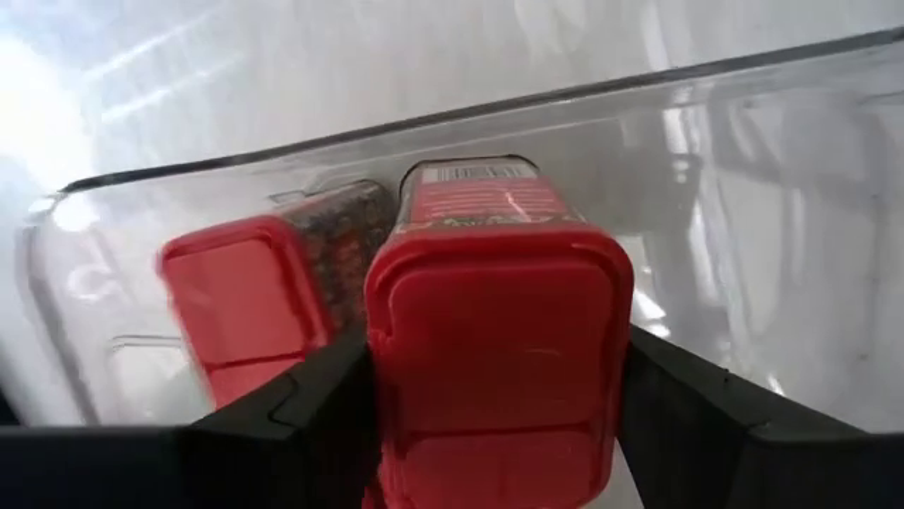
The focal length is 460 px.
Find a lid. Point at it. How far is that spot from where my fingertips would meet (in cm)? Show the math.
Where the fingertips would meet: at (497, 338), depth ≈ 11.0 cm
Lid: at (389, 340), depth ≈ 8.3 cm
Ahead = object depth − fingertip depth = 8.3 − 11.0 = -2.7 cm
Right of the fingertips ≈ -2.2 cm
Down from the fingertips ≈ -0.4 cm
Total distance = √(ahead² + right² + down²) = √((-2.7)² + (-2.2)² + (-0.4)²) = 3.5 cm
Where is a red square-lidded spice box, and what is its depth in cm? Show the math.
Pixel: (495, 325)
Opposite edges: (367, 332), (629, 332)
Size in pixels = 629 − 367 = 262 px
Actual size ≈ 4.8 cm
Depth = focal length × actual size ÷ size in pixels = 460 × 4.8 ÷ 262 = 8.4 cm
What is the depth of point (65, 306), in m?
0.265
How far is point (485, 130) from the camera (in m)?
0.184
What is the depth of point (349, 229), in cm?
15.2
